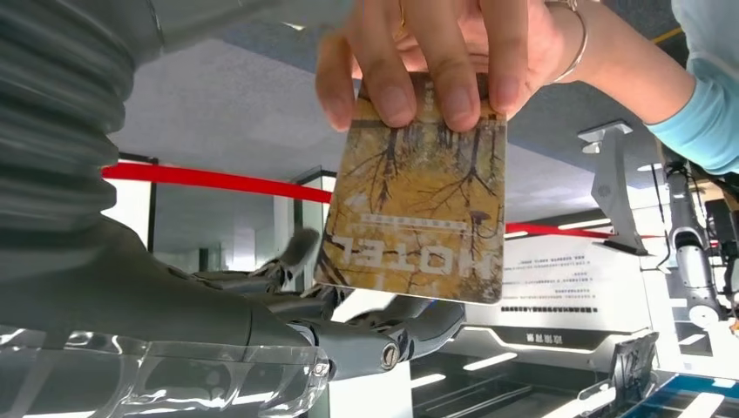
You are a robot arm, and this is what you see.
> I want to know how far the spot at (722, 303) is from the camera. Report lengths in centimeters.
133 centimeters.
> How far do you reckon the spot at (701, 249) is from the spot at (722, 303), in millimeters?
199 millimeters.
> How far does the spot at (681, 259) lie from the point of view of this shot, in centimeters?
141 centimeters.
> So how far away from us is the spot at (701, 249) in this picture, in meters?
1.36 meters.
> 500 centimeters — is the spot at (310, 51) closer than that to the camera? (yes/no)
Yes.
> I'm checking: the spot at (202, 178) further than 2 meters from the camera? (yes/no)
No.
